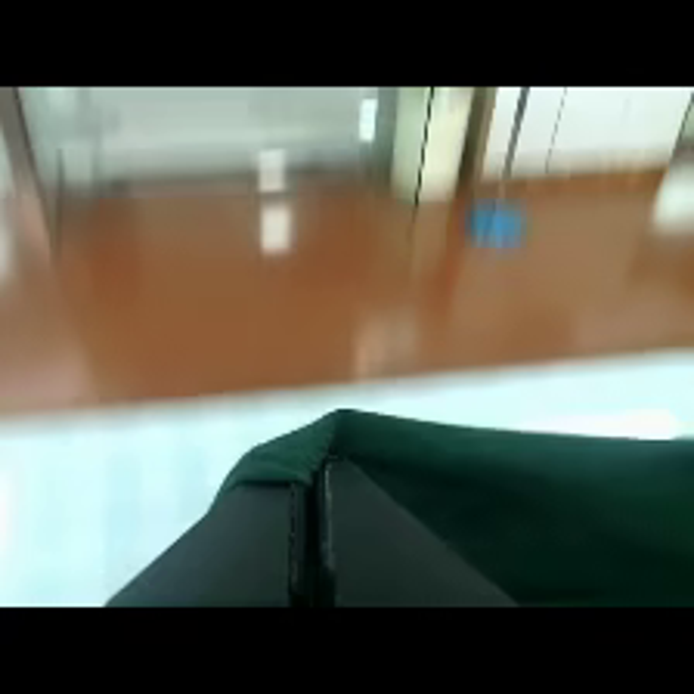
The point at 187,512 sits 775 millimeters from the camera.
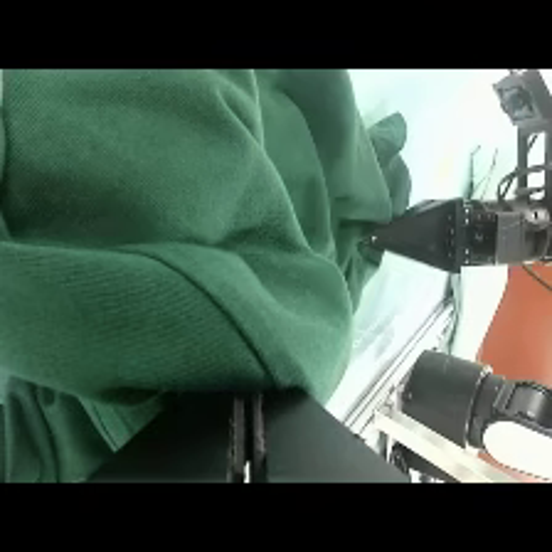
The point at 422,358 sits 687 millimeters from the camera.
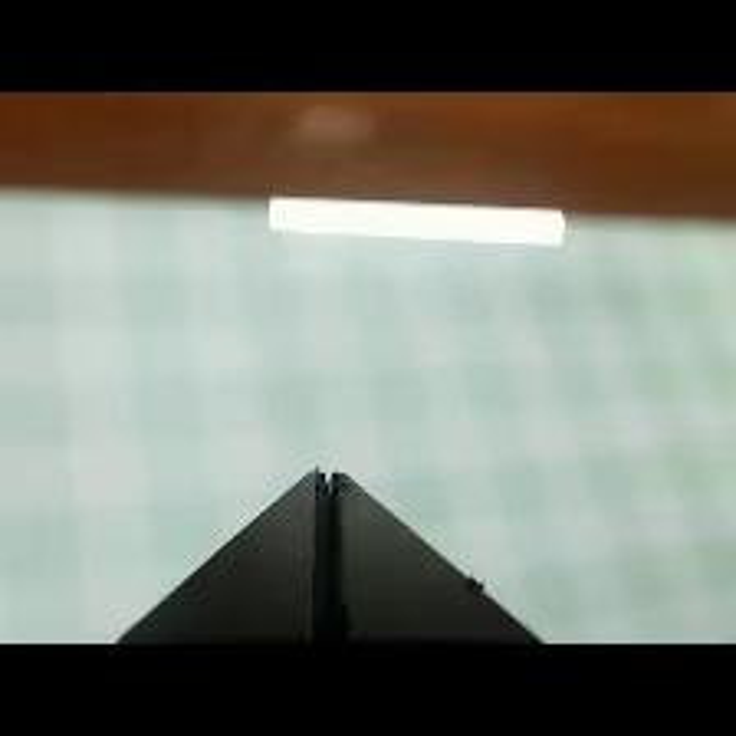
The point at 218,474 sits 459 millimeters from the camera.
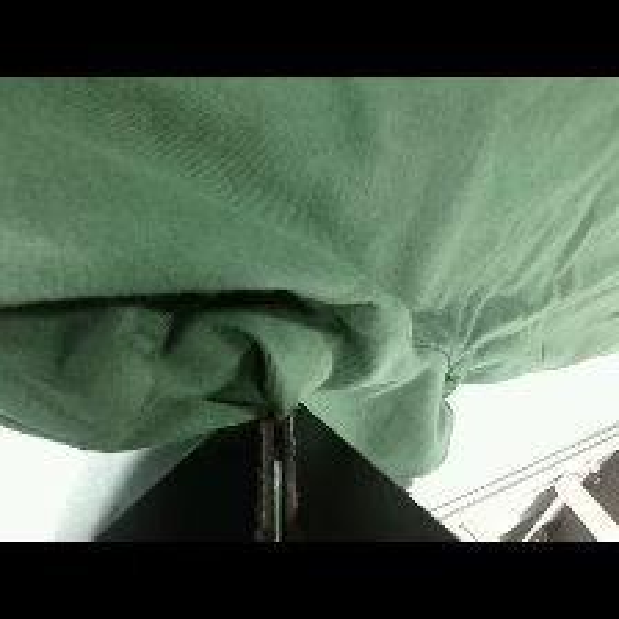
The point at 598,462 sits 594 millimeters from the camera.
